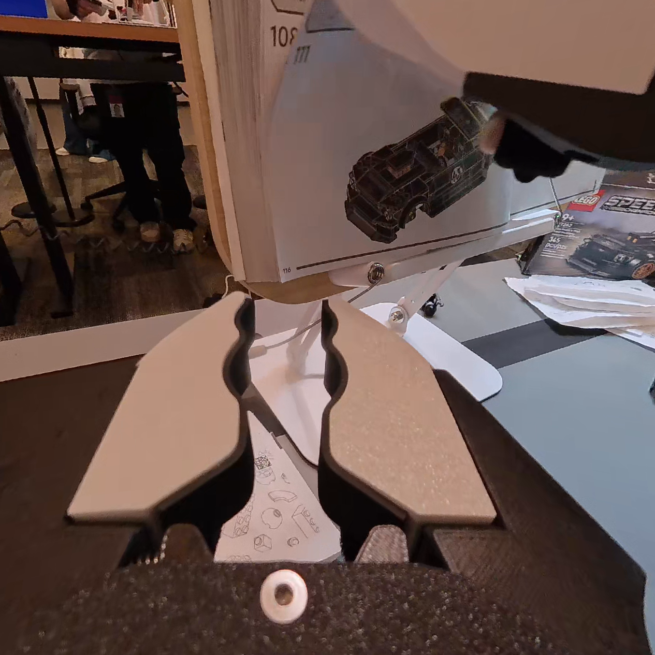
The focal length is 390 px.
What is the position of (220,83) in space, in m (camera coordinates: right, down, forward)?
(-0.043, -0.096, 0.151)

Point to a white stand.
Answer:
(419, 346)

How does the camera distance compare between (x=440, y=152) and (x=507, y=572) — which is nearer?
(x=507, y=572)

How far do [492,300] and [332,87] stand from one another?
430mm

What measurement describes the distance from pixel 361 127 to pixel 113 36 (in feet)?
4.191

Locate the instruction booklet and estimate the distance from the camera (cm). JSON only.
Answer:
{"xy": [379, 165], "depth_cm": 19.3}

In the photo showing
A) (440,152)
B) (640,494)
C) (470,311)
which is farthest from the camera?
(470,311)

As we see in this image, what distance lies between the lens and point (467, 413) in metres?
0.085

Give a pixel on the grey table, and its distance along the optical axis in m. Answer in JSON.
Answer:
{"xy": [610, 492], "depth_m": 0.312}

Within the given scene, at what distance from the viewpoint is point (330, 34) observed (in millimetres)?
154

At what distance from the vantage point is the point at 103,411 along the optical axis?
0.076 meters

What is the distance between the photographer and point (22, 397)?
30.5 cm

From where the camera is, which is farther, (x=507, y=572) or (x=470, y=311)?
(x=470, y=311)

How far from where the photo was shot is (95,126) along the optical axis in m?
1.863

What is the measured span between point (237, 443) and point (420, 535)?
3.5 cm

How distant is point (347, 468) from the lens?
0.070 metres

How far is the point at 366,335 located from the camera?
0.107 meters

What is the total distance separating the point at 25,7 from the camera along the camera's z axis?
1064 millimetres

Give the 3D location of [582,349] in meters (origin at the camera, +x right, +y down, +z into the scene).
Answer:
(0.281, 0.026, 0.465)
